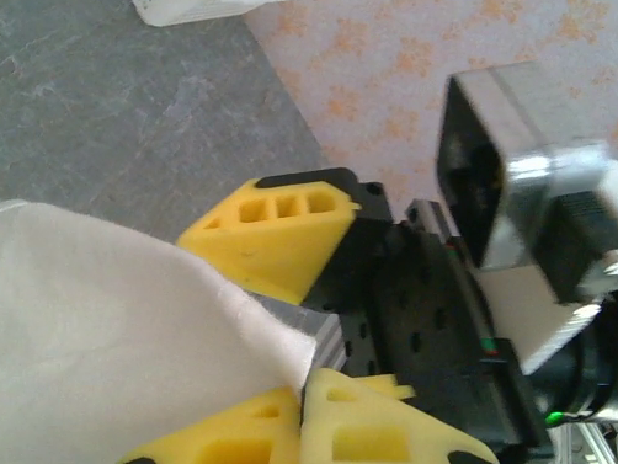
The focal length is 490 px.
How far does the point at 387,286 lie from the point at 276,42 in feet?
2.031

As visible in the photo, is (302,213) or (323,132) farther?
(323,132)

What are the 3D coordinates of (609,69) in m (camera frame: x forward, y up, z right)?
(0.565, 0.190, 0.352)

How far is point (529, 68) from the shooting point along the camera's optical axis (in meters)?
0.125

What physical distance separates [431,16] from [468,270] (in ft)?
1.787

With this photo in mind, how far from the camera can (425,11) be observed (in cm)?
61.9

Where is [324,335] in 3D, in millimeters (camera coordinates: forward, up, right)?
(545, -115, 17)

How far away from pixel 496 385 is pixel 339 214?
7.2 centimetres

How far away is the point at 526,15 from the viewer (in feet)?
1.888

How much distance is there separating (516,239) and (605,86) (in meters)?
0.570

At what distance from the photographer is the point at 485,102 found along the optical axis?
119 millimetres

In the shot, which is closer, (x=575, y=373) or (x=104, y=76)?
(x=575, y=373)

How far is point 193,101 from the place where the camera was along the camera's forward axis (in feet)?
1.700

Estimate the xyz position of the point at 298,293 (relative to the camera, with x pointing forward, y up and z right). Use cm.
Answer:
(19.8, -2.5, -0.4)

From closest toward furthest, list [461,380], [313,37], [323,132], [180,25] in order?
[461,380] < [180,25] < [313,37] < [323,132]

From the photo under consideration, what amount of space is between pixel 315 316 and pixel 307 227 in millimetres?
389

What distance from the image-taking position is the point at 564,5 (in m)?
0.556

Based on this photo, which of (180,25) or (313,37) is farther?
(313,37)

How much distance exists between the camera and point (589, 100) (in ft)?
1.923

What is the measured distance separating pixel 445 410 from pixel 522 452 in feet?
0.075

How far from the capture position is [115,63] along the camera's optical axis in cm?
45.1

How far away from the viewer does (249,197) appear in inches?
6.84

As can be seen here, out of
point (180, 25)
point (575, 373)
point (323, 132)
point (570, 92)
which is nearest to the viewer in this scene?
point (575, 373)
